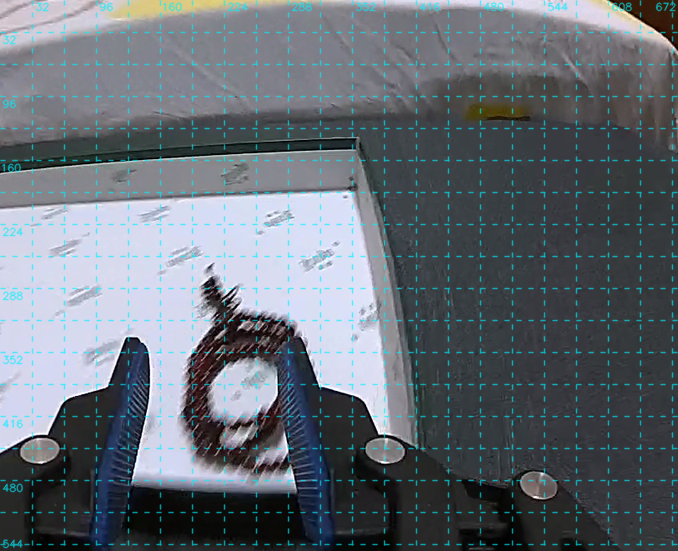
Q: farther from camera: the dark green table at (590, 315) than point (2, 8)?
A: No.
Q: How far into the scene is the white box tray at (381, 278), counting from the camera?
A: ~24.2 centimeters.
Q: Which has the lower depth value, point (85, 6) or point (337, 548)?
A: Point (337, 548).
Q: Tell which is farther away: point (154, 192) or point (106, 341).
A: Point (154, 192).
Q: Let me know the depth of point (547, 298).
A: ~26.3 centimeters.
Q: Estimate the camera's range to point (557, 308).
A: ~25.6 centimeters.
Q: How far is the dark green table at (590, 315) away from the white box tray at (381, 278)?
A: ~11.9 centimeters.
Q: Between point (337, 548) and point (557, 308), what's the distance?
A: ~22.0 centimeters.
